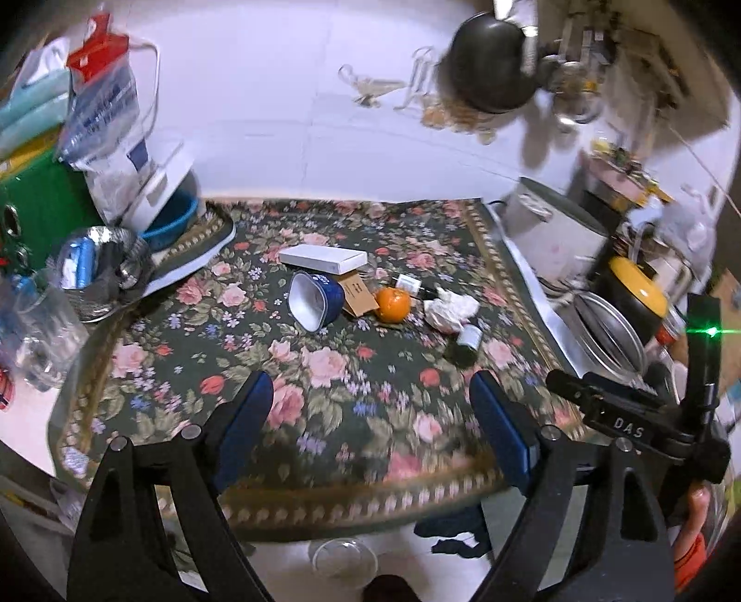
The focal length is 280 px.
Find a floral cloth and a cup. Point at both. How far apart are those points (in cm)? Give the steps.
Floral cloth: pixel (371, 435), depth: about 26.2 cm
Cup: pixel (315, 295), depth: about 34.3 cm
Difference across the image: about 15.8 cm
Depth difference = 34.3 - 26.2 = 8.1 cm
Total distance = sqrt(difference across the image^2 + depth difference^2) = sqrt(15.8^2 + 8.1^2) = 17.8 cm
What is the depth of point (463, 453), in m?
0.262
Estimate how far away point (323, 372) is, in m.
0.306
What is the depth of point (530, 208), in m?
0.447
